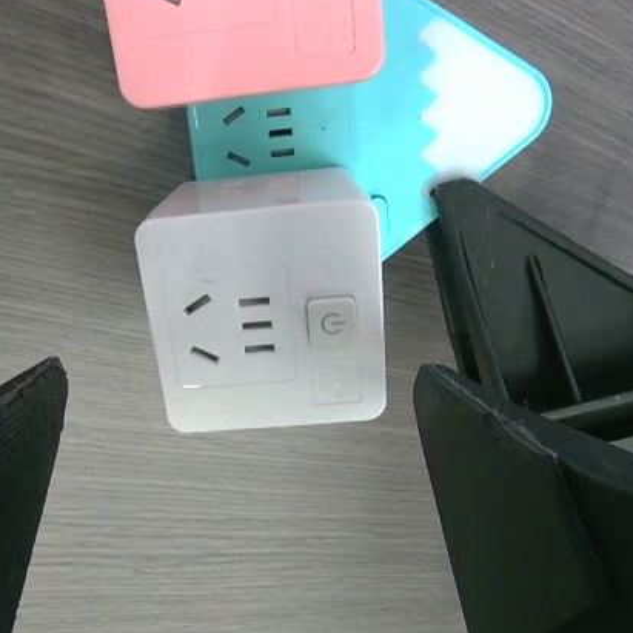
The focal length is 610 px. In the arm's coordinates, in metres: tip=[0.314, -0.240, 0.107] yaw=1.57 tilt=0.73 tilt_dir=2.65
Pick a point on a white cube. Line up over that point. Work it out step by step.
White cube: at (257, 322)
Spot straight below the gripper: (237, 376)
Error right in the image ≈ 0.005 m
Error up in the image ≈ 0.015 m
Image right, in the arm's axes = (cos(yaw), sin(yaw)) = (cos(1.57), sin(1.57)) = (0.001, 1.000)
Image up, in the arm's axes = (-sin(yaw), cos(yaw)) = (-1.000, 0.001)
Move = error right * image right + error up * image up = 0.005 * (0.001, 1.000) + 0.015 * (-1.000, 0.001) = (-0.015, 0.005) m
Target = tip + move = (0.314, -0.240) + (-0.015, 0.005) = (0.299, -0.235) m
Distance to move = sqrt((-0.015)^2 + 0.005^2) = 0.016 m
Lined up to begin with (within 0.02 m)? 0.016 < 0.02, so yes
